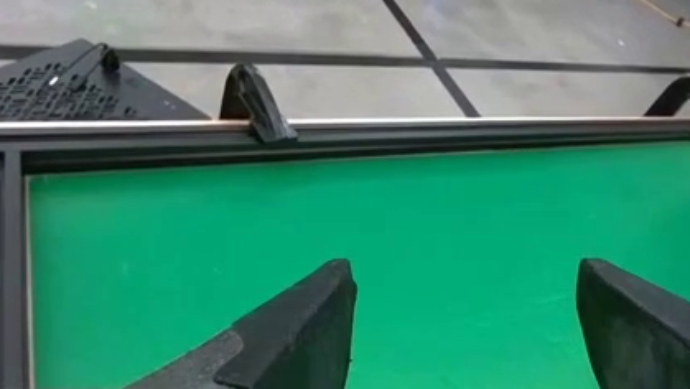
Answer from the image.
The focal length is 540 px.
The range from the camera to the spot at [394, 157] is 366 mm.
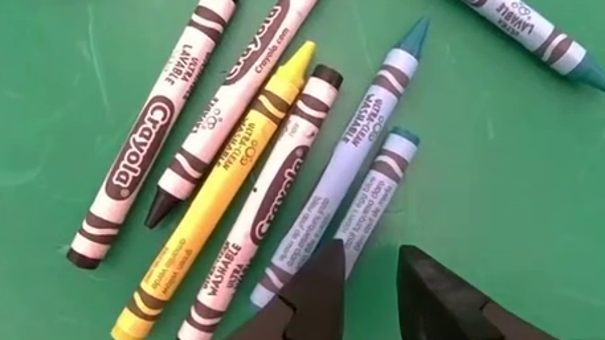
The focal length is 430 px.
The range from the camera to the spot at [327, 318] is 67 mm.
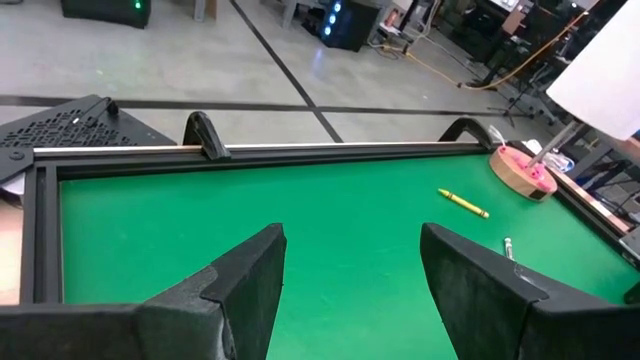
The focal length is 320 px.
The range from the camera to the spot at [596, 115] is 475 mm.
